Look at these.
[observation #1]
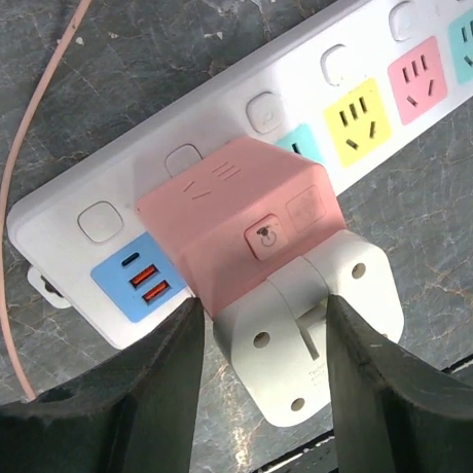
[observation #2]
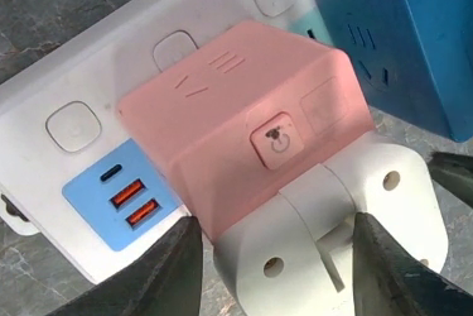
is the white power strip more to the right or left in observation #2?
left

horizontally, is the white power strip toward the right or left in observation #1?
right

